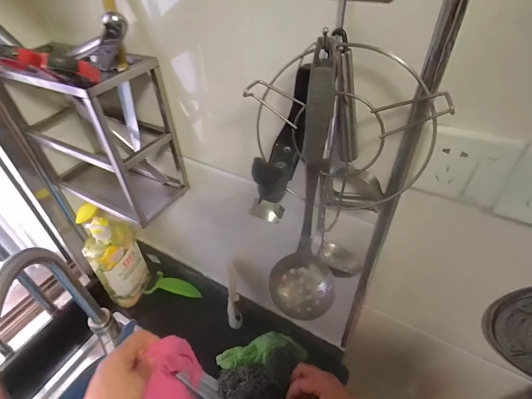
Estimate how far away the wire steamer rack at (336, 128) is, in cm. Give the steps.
Edge pixels: (244, 96), (450, 96)
Physical size ≈ 18.3 cm
Size in pixels = 450 - 244 = 206 px
Focal length ≈ 320 px
Depth = focal length * physical size / size in pixels = 320 * 18.3 / 206 = 28.4 cm
